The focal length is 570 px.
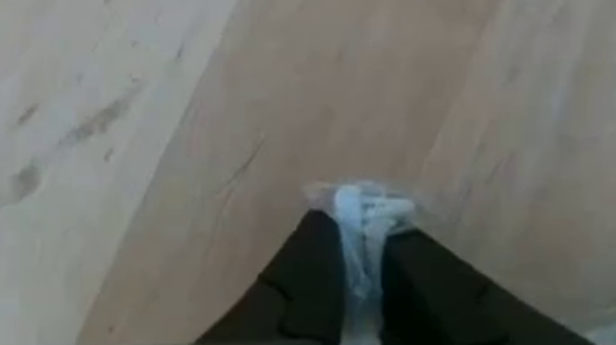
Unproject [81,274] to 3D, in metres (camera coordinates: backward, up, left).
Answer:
(-0.113, -0.020, 0.045)

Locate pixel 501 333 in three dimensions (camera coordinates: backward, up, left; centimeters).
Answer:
(-6.3, -1.7, -2.1)

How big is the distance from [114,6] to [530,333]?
9.4cm

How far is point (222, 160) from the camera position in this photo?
0.367 feet

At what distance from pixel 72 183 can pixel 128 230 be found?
0.015 meters

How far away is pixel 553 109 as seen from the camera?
11.0 cm

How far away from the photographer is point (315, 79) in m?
0.111

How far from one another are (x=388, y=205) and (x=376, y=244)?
0.012m

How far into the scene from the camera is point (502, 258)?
0.365 ft

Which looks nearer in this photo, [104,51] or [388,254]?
[388,254]

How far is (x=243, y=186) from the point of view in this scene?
0.112 meters

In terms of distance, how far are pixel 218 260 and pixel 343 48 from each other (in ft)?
0.158

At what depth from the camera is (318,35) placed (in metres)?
0.110

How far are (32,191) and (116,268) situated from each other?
0.023 metres

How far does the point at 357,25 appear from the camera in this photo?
0.110 m

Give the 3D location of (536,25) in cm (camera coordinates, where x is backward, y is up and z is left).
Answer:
(-11.0, 2.9, -4.5)

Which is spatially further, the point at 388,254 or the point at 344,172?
the point at 344,172

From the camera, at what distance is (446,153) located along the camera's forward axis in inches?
4.37

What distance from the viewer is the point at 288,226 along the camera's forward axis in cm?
11.2

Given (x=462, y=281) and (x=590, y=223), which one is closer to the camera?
(x=462, y=281)
